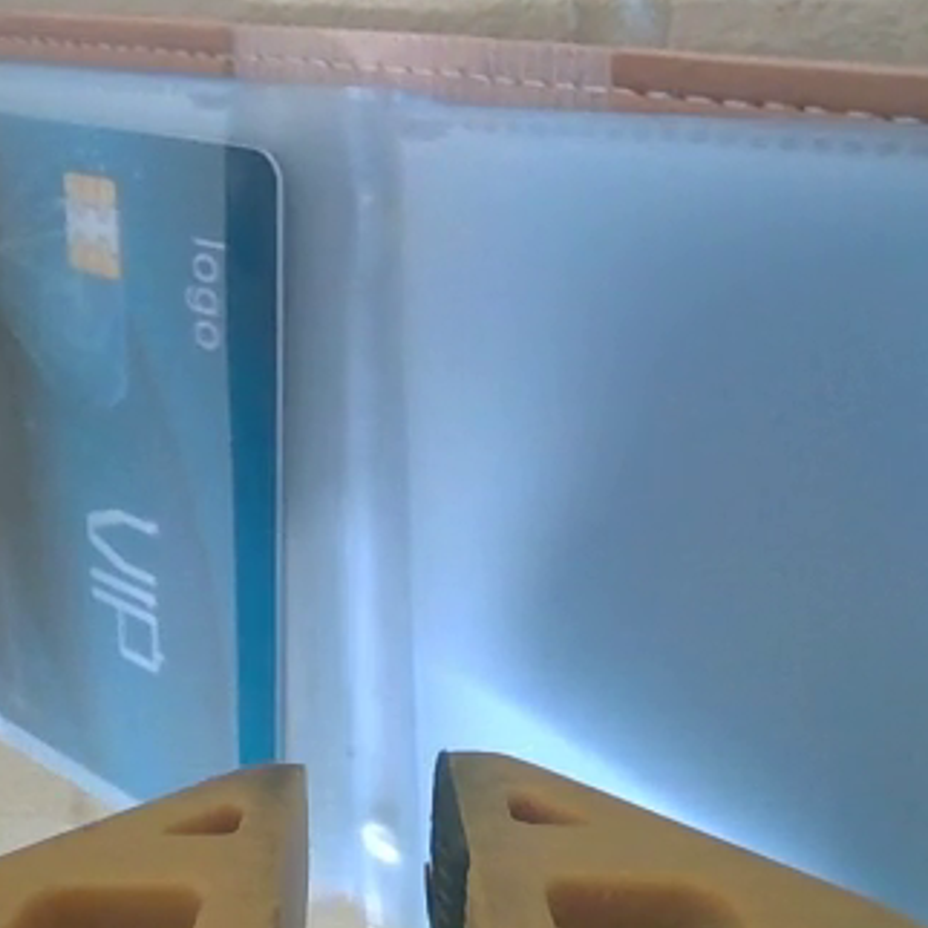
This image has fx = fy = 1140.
Query: Do you know how far the fingertips are from the teal credit card at (119, 468)? Tell me briefly.
Result: Around 5.3 cm, I'd say.
